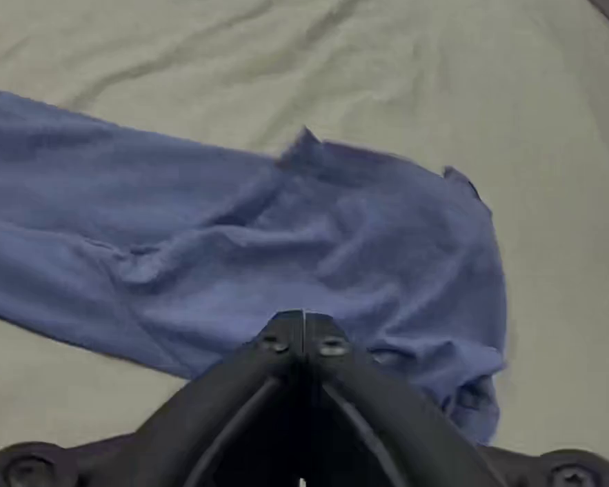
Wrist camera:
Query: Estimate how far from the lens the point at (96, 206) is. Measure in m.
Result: 0.224 metres
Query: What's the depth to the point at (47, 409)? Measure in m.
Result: 0.168 metres
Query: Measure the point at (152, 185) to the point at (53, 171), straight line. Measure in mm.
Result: 73 millimetres
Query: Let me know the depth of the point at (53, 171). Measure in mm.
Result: 229 millimetres
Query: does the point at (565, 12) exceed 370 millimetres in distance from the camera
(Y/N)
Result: Y
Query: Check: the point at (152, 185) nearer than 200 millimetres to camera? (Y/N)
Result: N
